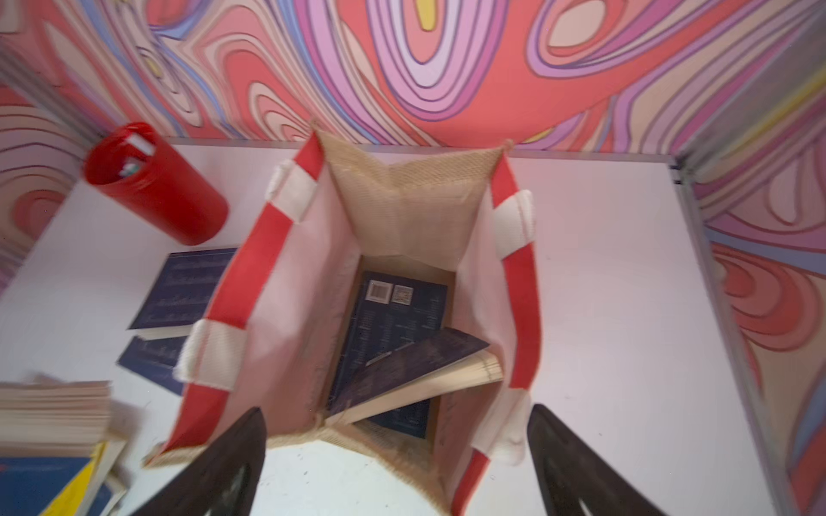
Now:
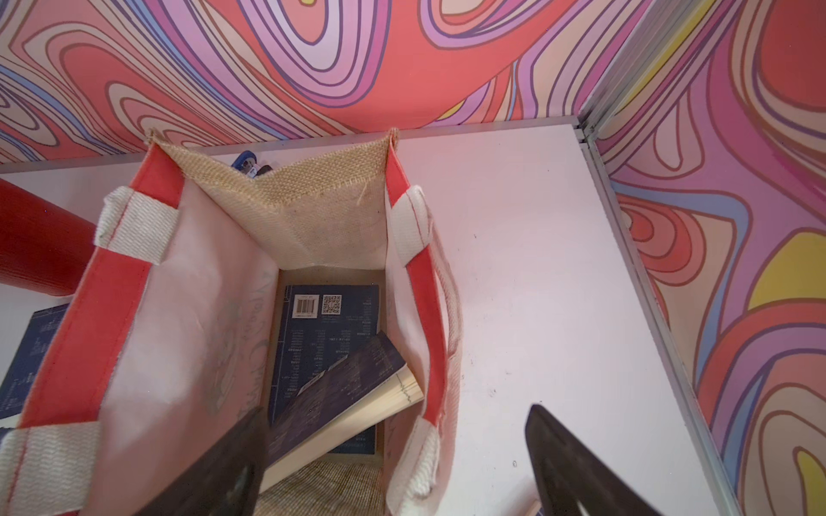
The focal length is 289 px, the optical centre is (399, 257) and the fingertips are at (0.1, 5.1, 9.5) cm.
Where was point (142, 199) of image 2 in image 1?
[298, 170]
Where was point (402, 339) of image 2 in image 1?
[478, 330]
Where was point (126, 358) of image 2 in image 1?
[267, 290]
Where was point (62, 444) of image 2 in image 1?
[226, 339]
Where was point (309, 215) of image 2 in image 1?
[416, 205]
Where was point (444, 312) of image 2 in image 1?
[540, 303]
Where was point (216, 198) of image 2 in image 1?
[340, 180]
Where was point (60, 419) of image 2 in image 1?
[227, 321]
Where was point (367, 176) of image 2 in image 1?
[474, 179]
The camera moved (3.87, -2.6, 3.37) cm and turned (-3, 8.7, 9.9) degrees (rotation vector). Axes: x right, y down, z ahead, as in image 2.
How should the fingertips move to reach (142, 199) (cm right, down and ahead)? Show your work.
In image 1: (298, 170)
Lens distortion: small
Corrected for the turn = (298, 170) rotated by (3, -8.7, -9.9) degrees = (227, 171)
Parallax in x = 227 − 142 = 85 px
Pixels from centre = 227 − 399 = -172 px
Depth = (focal length × move right − pixels from centre × move ahead) ÷ parallax = (289 × 3.87 − (-172) × 3.37) ÷ 85 = (1118.43 − (-579.64)) ÷ 85 = 1698.07 ÷ 85 = 20.0 cm
Right of the camera ≈ -17.7 cm
Down from the camera ≈ -3.7 cm
Offset = (right, down, depth) − fingertips = (-17.7, -3.7, 20.0) − (0.1, 5.1, 9.5) = (-17.8, -8.8, 10.5) cm
Between the fingers? no
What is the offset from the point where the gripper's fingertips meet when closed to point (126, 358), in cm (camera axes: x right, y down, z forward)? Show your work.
In image 1: (267, 290)
Lens distortion: small
Corrected for the turn = (267, 290) rotated by (3, -8.7, -9.9) degrees = (218, 305)
Parallax in x = 218 − 126 = 92 px
Pixels from centre = 218 − 399 = -181 px
Depth = (focal length × move right − pixels from centre × move ahead) ÷ parallax = (289 × 3.87 − (-181) × 3.37) ÷ 92 = (1118.43 − (-609.97)) ÷ 92 = 1728.4 ÷ 92 = 18.8 cm
Right of the camera ≈ -17.7 cm
Down from the camera ≈ 6.1 cm
Offset = (right, down, depth) − fingertips = (-17.7, 6.1, 18.8) − (0.1, 5.1, 9.5) = (-17.8, 1.0, 9.3) cm
Between the fingers? no
